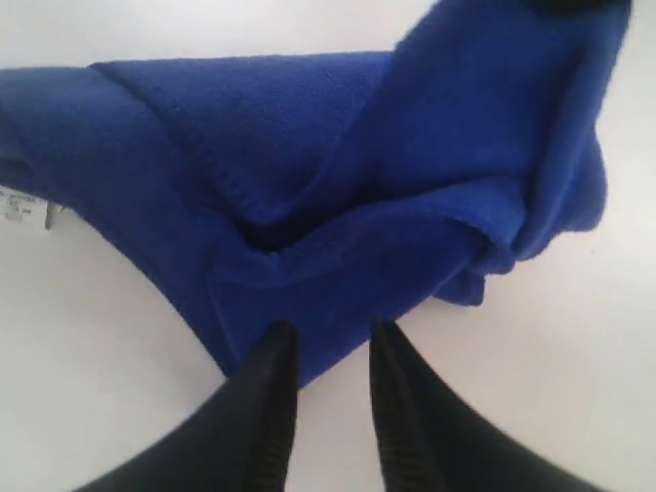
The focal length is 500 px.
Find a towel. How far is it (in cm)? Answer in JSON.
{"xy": [309, 185], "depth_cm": 18.1}
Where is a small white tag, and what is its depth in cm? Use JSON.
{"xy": [26, 210], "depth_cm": 19.8}
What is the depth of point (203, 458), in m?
0.066
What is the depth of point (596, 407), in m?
0.222
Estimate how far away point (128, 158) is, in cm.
17.3
